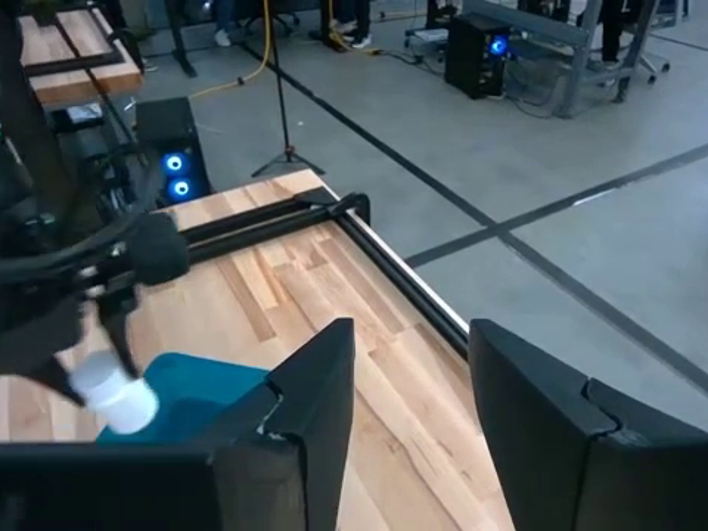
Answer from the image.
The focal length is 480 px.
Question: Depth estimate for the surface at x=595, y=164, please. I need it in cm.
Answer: 275.1 cm

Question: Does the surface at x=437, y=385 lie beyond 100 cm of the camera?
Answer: nope

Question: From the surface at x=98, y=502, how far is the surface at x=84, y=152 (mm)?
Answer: 2639 mm

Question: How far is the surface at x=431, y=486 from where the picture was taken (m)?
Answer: 0.474 m

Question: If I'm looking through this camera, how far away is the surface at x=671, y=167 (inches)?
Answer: 106.8 in

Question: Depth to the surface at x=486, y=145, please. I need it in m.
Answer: 2.983 m

